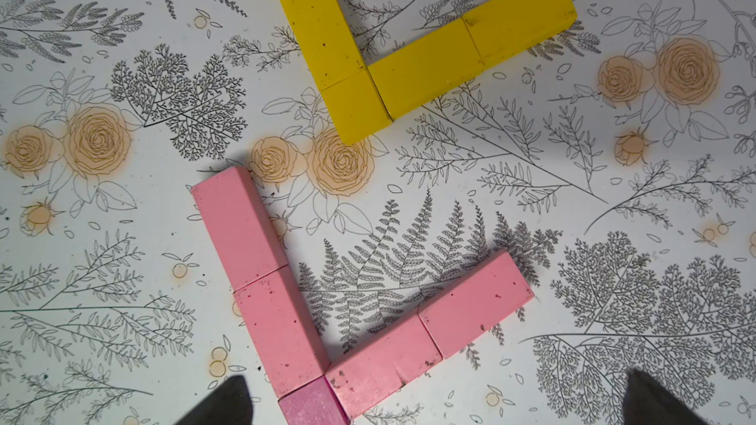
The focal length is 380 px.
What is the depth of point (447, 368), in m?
0.226
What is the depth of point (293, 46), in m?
0.232
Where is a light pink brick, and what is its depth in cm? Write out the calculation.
Pixel: (246, 243)
Endpoints: (217, 174), (261, 277)
Apparent span = √((261 − 217)² + (277 − 174)²) = 112 px
Physical span ≈ 6.0 cm
Depth = focal length × physical span / apparent span = 380 × 6.0 / 112 = 20.4 cm
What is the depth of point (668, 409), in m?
0.077
